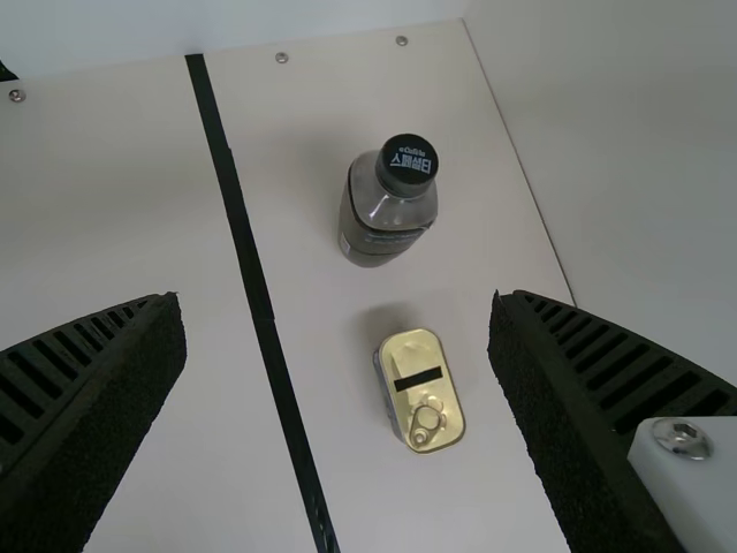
Measured across, the SPAM tin comes to 5.8 cm.
In the real world, the longest dimension of the SPAM tin is about 9.9 cm.
The straight-line distance between the SPAM tin @ (420,398) and the bottle @ (386,212) is 16.1 cm.
